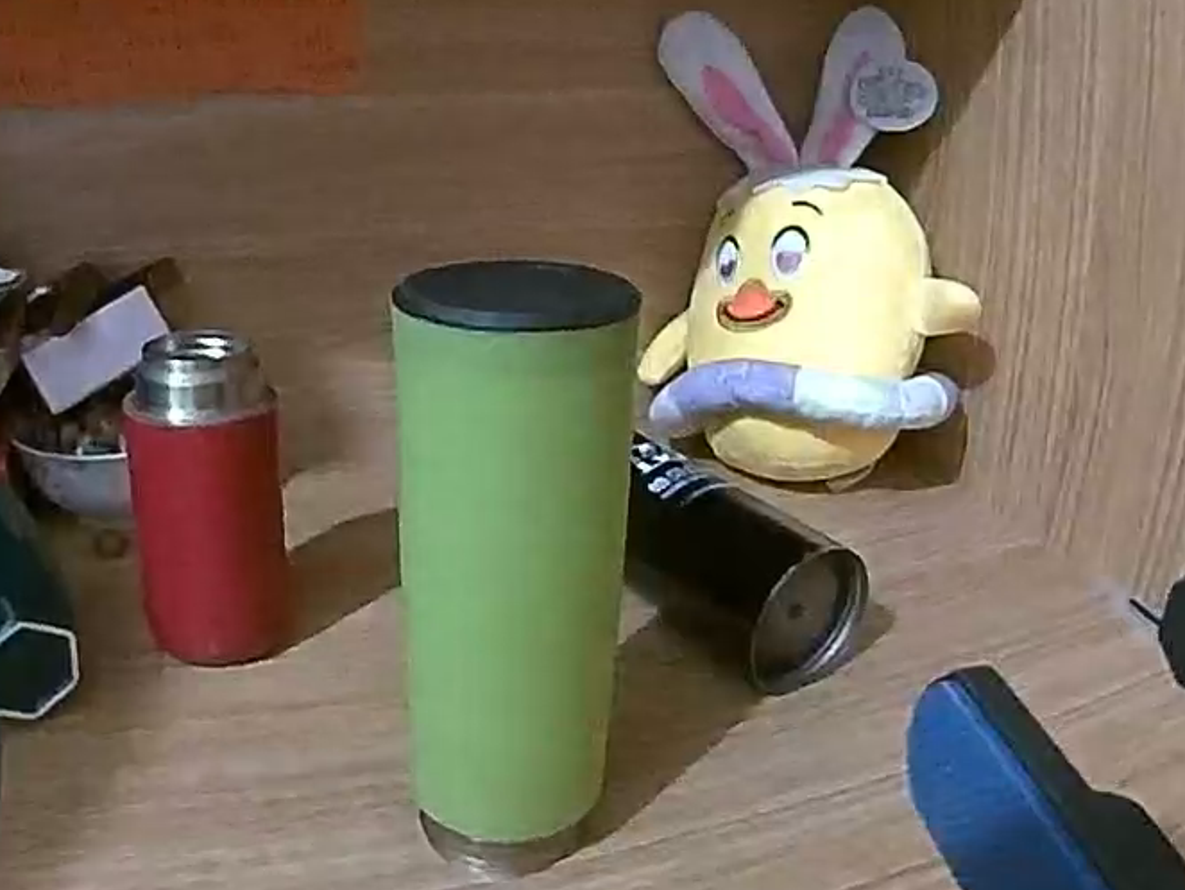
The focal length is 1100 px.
Q1. If this photo were rotated 180 degrees, would the tall green cup end up to the right or left of the yellow plush chick?
A: right
B: left
A1. A

Q2. Wedging a spacer between the yellow plush chick and the red flask, should it be placed just right or left of the yellow plush chick in the image?
A: left
B: right
A2. A

Q3. Always grabbing the rightmost remaining item in view, which of the tall green cup or the red flask gets picked second?
A: the red flask
B: the tall green cup
A3. A

Q4. In pixel coordinates with the origin at the top-left and y increasing downward, which has the smaller y value: the yellow plush chick or the tall green cup?
A: the yellow plush chick
B: the tall green cup
A4. A

Q5. With y measured downward from the top of the image, whose center has the lower y number, the yellow plush chick or the red flask?
A: the yellow plush chick
B: the red flask
A5. A

Q6. Cutting a taut straight cable from the camera to each object, which object, the yellow plush chick or the tall green cup, gets the longer cable?
A: the yellow plush chick
B: the tall green cup
A6. A

